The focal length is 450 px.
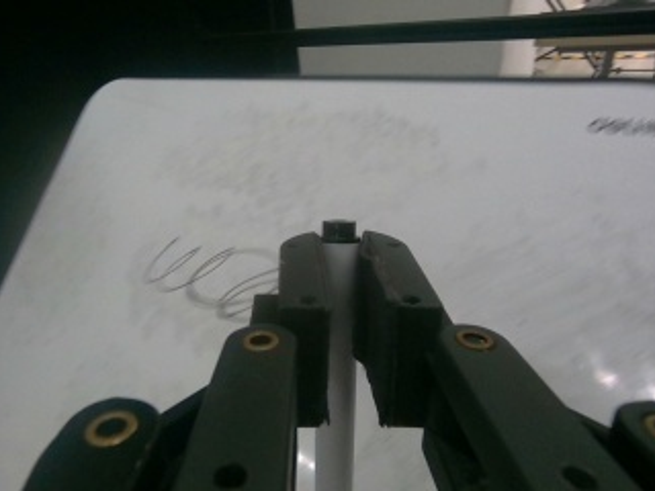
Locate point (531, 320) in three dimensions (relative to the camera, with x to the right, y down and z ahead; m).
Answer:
(0.077, 0.029, 0.174)

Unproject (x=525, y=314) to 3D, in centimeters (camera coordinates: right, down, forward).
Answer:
(7.6, 2.6, 17.6)

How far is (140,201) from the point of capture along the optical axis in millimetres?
285

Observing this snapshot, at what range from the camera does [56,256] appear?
30.4 centimetres

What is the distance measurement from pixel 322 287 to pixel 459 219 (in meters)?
0.131

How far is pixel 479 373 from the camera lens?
6.4 centimetres

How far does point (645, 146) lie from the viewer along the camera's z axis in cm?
17.8

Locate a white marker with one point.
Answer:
(338,307)

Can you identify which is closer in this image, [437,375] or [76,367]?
[437,375]

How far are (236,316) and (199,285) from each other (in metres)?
0.032

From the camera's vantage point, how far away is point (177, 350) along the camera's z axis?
0.236 meters

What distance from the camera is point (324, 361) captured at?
77mm

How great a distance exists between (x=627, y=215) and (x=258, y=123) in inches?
7.44

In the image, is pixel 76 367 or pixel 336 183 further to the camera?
pixel 76 367

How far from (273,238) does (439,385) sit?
0.168 metres

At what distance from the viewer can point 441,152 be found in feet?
0.693

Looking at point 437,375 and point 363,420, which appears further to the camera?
point 363,420

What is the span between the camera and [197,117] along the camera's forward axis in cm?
28.8
